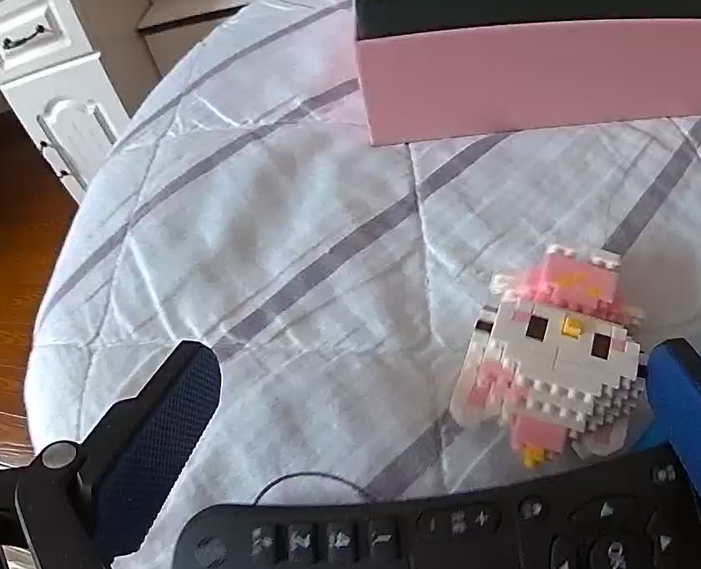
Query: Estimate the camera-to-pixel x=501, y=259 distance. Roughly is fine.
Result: roughly 146 mm
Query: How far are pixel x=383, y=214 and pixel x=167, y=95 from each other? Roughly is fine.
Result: roughly 138 mm
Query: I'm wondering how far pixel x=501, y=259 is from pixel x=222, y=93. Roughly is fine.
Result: roughly 146 mm
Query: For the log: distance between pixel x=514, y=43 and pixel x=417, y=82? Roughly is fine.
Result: roughly 35 mm
